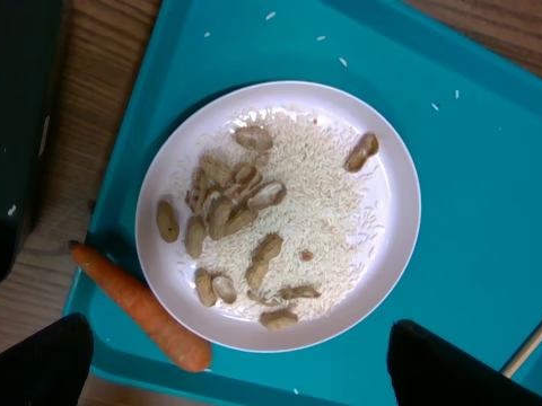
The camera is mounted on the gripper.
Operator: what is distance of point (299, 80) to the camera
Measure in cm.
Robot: about 22.9 centimeters
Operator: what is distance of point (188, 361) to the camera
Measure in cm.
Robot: about 24.4 centimeters
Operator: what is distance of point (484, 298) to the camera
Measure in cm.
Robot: about 31.5 centimeters
